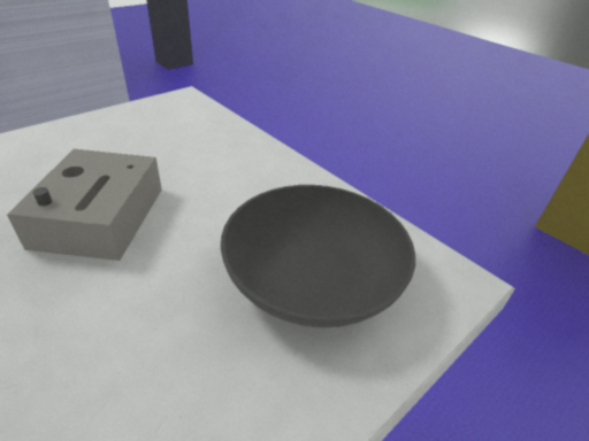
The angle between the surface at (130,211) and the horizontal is 90°.
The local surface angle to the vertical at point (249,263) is 54°.
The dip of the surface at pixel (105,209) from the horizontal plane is 0°.
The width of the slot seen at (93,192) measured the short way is 0.9 centimetres.
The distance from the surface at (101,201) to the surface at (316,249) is 18.2 centimetres.
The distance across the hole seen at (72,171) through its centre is 1.8 centimetres.
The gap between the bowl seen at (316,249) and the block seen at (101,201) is 8.6 centimetres.
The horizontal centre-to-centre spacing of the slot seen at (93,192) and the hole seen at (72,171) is 4.0 centimetres.
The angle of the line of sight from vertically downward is 50°.
